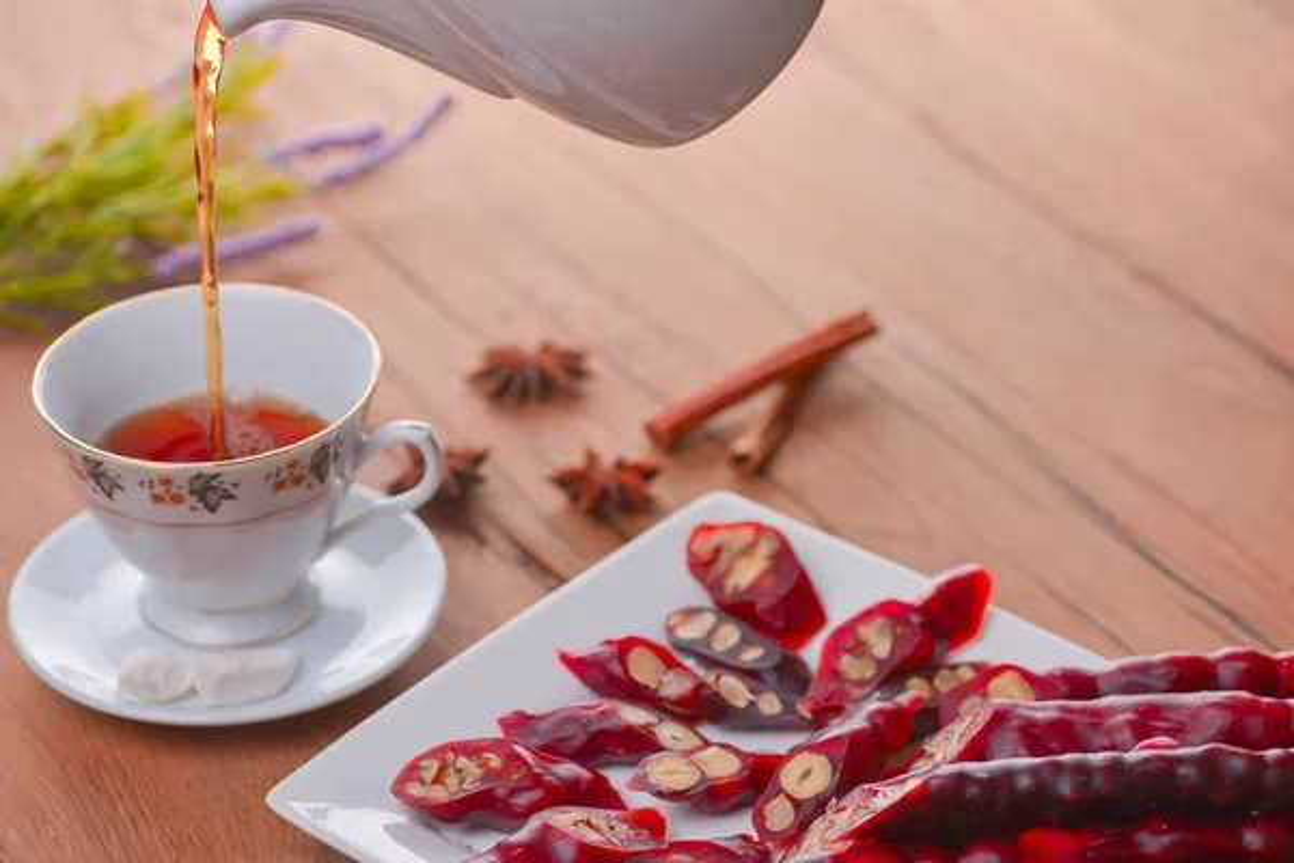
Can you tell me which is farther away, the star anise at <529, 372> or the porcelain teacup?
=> I think the star anise.
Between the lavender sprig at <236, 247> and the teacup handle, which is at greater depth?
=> The lavender sprig, I'd say.
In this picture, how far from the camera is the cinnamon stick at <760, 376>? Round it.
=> The camera is 78 centimetres from the cinnamon stick at <760, 376>.
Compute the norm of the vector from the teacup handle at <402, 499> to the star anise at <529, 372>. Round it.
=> I get 9 centimetres.
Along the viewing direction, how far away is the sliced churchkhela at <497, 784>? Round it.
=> Depth: 62 centimetres.
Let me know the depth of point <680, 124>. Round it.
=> Its depth is about 60 centimetres.
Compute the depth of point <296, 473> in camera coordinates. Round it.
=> About 67 centimetres from the camera.
